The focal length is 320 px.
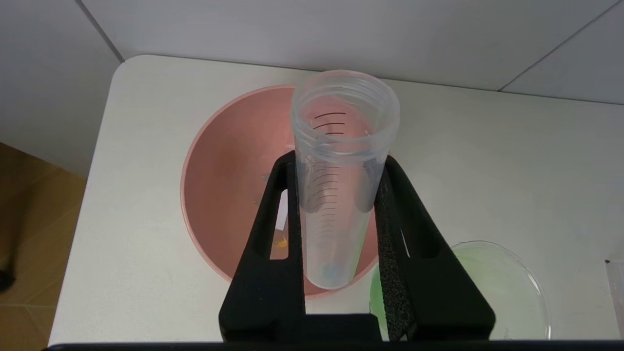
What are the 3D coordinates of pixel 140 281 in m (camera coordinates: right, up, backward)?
(-0.141, -0.091, -0.262)

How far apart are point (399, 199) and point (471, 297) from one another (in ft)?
0.130

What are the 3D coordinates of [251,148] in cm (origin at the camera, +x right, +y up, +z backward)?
(-4.8, 2.0, -26.5)

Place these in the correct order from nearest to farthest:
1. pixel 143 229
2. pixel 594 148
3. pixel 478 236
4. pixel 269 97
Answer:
pixel 269 97 → pixel 143 229 → pixel 478 236 → pixel 594 148

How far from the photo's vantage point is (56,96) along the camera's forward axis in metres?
0.412

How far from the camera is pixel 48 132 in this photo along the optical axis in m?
0.569

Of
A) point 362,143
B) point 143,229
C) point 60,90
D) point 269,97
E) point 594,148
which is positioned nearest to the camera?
point 362,143

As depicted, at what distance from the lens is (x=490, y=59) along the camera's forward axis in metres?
0.293

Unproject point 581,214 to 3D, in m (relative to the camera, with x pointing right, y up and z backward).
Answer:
(0.284, -0.043, -0.324)

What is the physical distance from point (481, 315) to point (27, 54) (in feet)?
1.438

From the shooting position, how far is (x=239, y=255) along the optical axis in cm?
22.8

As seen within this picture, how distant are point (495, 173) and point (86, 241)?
389 mm

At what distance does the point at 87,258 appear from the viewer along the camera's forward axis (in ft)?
0.849

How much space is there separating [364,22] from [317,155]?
0.654 feet

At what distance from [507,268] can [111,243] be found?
0.300 metres

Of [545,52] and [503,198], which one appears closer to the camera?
[545,52]

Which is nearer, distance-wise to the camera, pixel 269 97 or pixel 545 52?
pixel 269 97

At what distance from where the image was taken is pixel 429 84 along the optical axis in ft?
1.119

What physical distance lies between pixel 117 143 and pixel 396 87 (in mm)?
279

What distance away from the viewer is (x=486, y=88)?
0.345 m

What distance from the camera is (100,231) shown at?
0.265 m

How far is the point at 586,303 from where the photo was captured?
301mm
